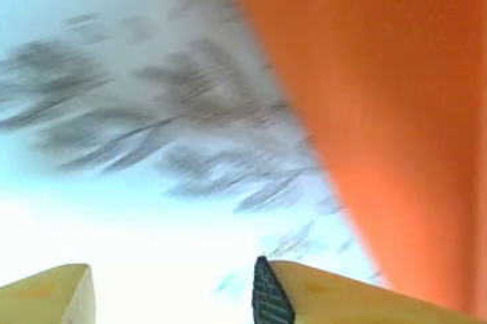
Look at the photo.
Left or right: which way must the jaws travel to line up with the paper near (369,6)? right
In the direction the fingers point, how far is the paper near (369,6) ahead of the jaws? 3.9 cm
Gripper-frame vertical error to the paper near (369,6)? up 4.0 cm
